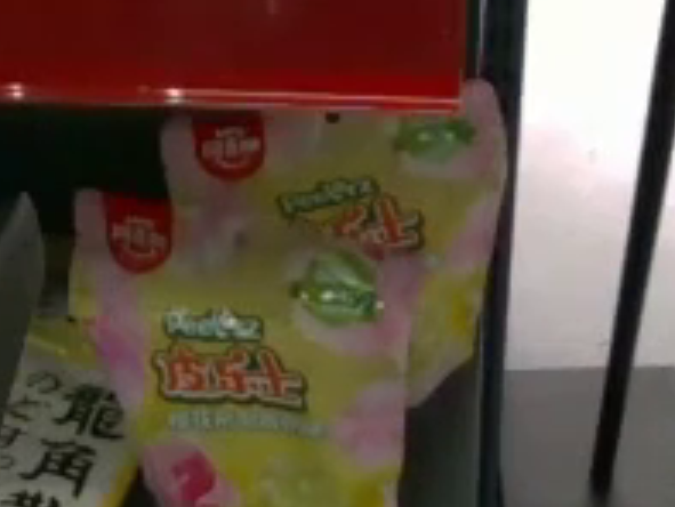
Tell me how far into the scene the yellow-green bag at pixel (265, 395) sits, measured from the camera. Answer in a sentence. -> The scene depth at the yellow-green bag at pixel (265, 395) is 0.532m.
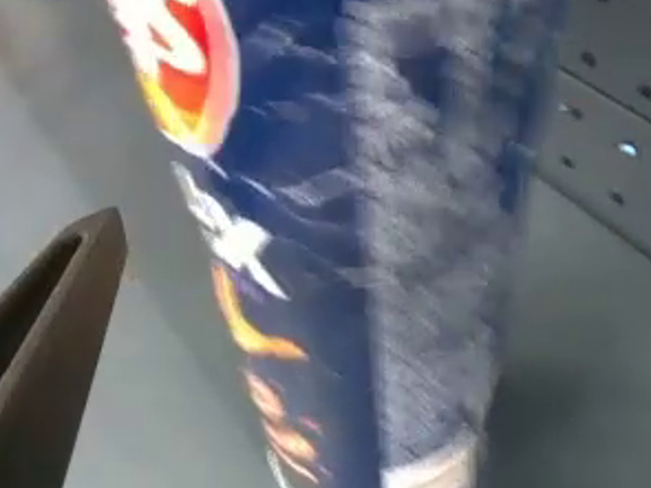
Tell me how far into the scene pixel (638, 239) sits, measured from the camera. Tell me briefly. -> The scene depth at pixel (638, 239) is 0.274m.
